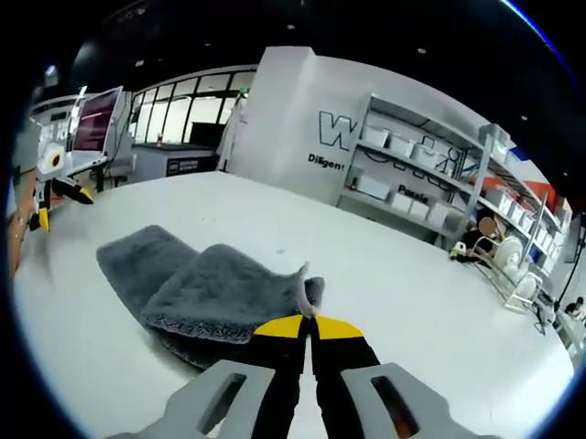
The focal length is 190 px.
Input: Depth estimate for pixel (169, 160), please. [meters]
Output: 1.744 meters
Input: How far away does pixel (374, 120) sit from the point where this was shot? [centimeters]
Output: 214.9 centimeters
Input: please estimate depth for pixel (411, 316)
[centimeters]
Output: 32.2 centimeters
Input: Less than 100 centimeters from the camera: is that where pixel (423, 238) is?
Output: nope
